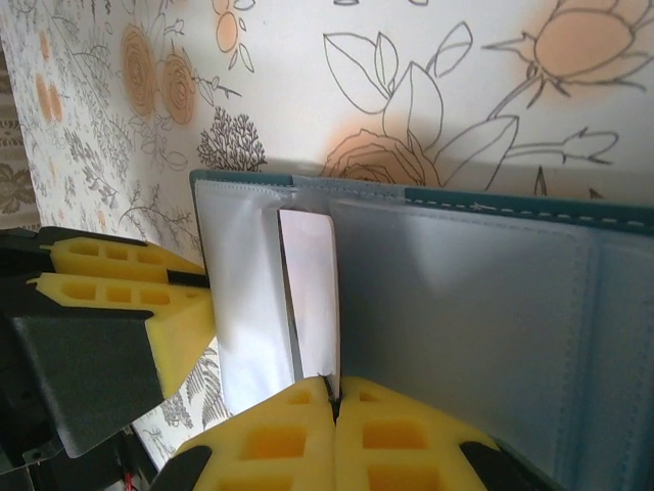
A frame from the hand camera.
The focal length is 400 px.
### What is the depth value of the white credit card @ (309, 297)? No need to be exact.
101 mm

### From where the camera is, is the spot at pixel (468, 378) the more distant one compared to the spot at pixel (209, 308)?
no

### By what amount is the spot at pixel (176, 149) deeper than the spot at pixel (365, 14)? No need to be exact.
84 mm

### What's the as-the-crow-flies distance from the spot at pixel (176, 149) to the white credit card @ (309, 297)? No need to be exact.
109 mm

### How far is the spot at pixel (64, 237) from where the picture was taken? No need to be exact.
154 mm

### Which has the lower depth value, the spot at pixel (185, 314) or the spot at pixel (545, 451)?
the spot at pixel (545, 451)

